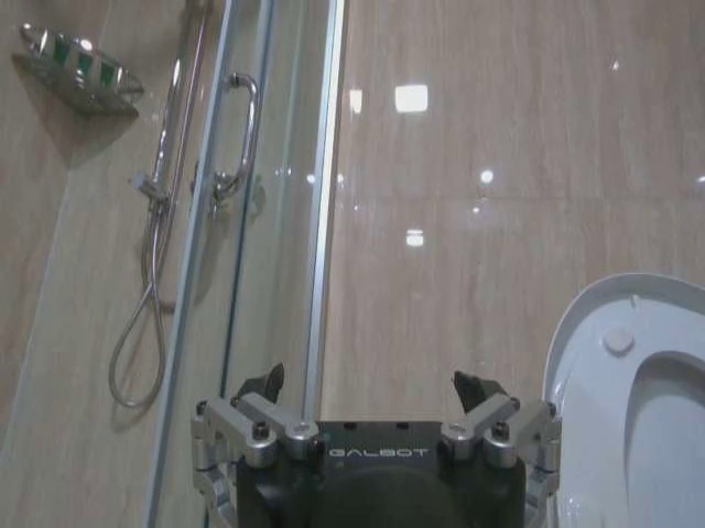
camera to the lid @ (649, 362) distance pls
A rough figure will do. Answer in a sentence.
The estimated depth of the lid @ (649, 362) from the camera is 0.51 m.
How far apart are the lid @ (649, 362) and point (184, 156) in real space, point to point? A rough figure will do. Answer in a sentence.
The 3D distance between the lid @ (649, 362) and point (184, 156) comes to 1.11 m.
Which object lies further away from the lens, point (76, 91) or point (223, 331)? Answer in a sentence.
Between point (76, 91) and point (223, 331), the one lying at greater depth is point (76, 91).
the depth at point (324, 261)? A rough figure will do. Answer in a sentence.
Relative to the camera, point (324, 261) sits at a depth of 0.87 m.
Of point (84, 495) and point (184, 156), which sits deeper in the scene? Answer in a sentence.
Of the two, point (84, 495) and point (184, 156), the farther is point (184, 156).
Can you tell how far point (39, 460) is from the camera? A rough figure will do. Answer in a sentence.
The picture puts point (39, 460) at a depth of 0.88 m.
